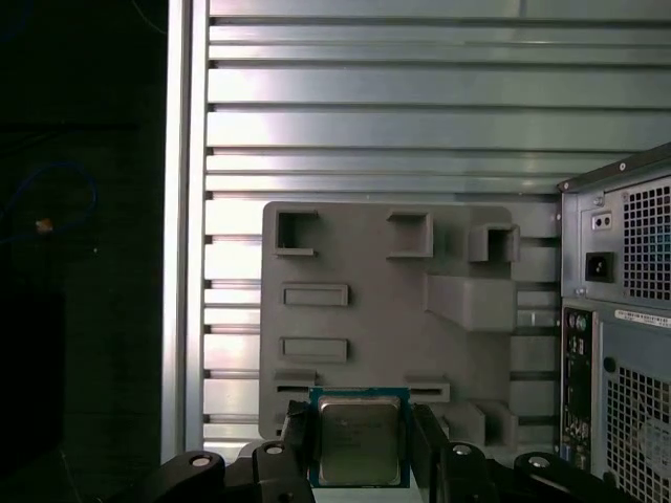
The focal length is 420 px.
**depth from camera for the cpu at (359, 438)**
14.7 centimeters

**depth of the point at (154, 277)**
122.6 centimeters

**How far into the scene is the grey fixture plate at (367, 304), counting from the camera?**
36.1 centimeters

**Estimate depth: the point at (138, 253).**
123.0 centimeters

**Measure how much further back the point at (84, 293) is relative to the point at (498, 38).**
85.5 centimeters

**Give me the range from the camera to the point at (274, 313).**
36.1 centimeters

